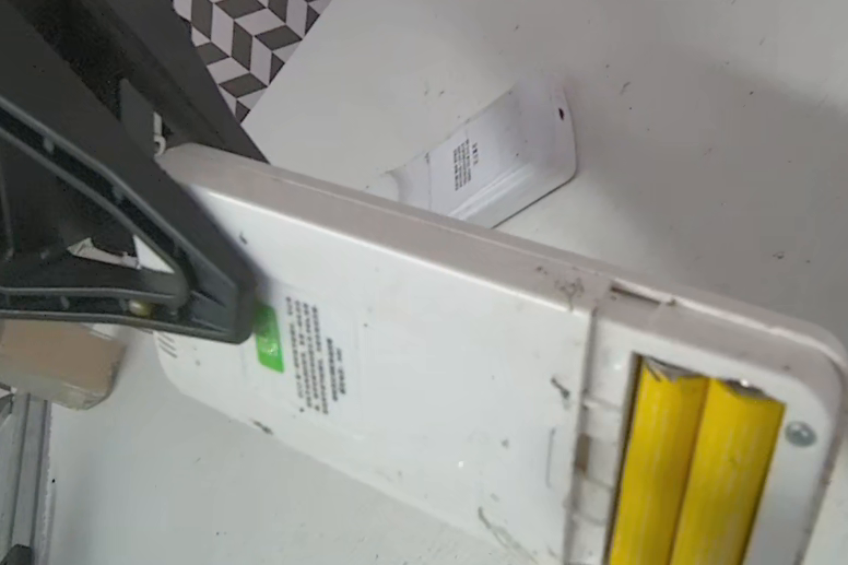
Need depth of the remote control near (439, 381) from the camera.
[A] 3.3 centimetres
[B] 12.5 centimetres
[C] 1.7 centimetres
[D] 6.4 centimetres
B
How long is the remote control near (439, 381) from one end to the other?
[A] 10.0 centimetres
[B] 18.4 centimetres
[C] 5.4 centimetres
A
